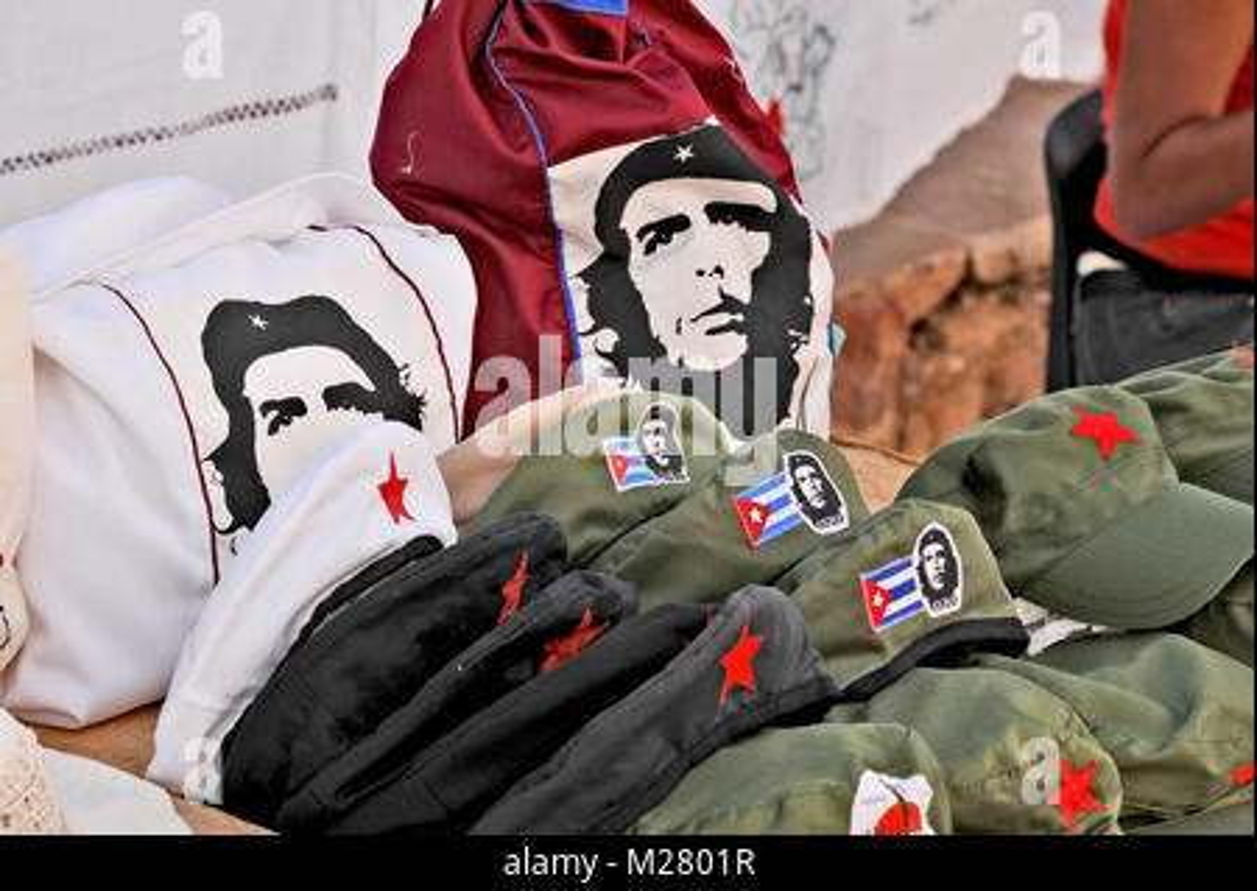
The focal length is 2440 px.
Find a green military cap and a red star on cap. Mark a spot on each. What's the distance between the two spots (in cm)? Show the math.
Green military cap: at (811, 786), depth ~ 136.7 cm
Red star on cap: at (741, 660), depth ~ 144.0 cm
Offset across the image ~ 7.3 cm
Depth offset = 144.0 - 136.7 = 7.3 cm
Straight-line distance = sqrt(offset across the image**2 + depth offset**2) = sqrt(7.3**2 + 7.3**2) = 10.3 cm
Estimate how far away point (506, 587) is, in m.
1.553
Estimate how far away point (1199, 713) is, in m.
1.474
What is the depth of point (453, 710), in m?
1.480
